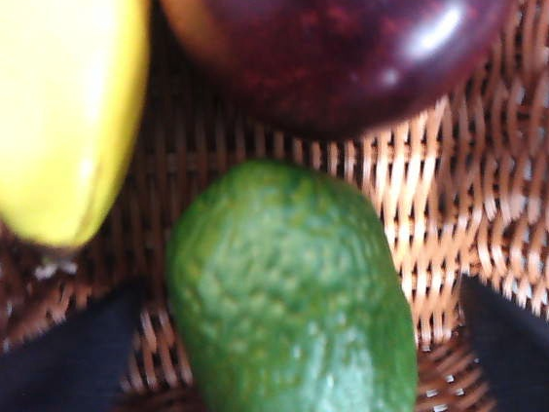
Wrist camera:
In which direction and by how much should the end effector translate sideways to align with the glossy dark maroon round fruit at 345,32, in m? 0.006 m to the right
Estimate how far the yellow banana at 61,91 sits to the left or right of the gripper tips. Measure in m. 0.047 m to the left
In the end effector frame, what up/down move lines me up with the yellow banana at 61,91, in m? 0.057 m up
